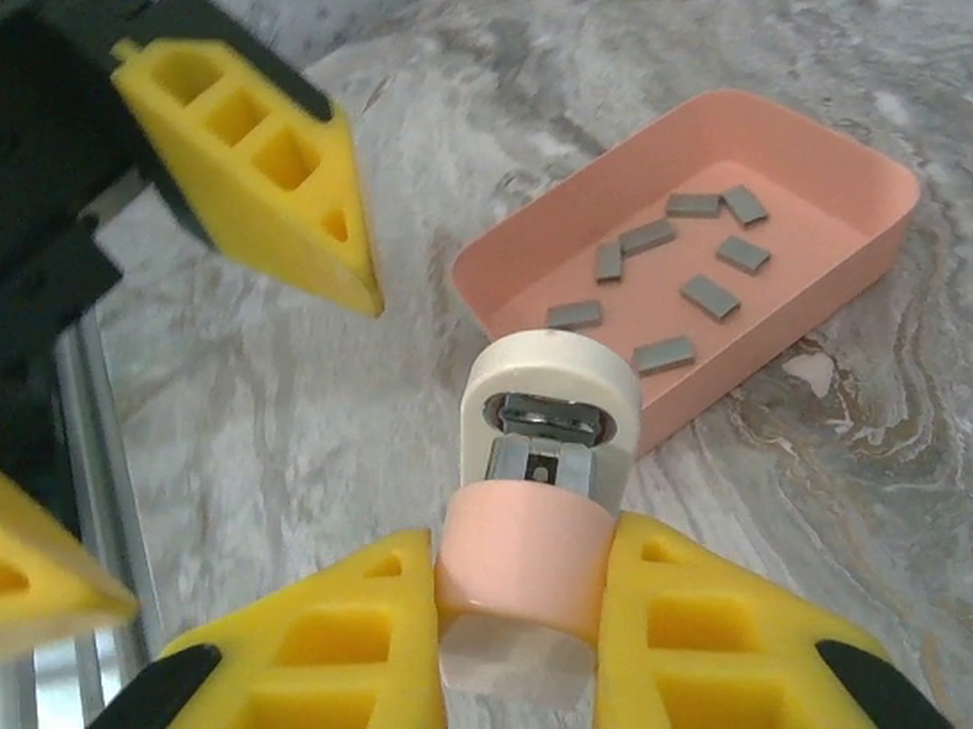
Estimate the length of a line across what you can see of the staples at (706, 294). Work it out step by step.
Actual size ≈ 2.6 cm
Opposite edges: (688, 281), (731, 312)
Apparent size = √((731 − 688)² + (312 − 281)²) = 53 px
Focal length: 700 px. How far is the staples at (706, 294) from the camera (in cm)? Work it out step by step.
Distance = focal length × actual size / apparent size = 700 × 2.6 / 53 = 34.3 cm
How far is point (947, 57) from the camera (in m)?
0.39
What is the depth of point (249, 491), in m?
0.34
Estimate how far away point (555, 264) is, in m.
0.37
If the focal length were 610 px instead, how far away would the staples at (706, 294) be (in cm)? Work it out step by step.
Distance = focal length × actual size / apparent size = 610 × 2.6 / 53 = 29.9 cm
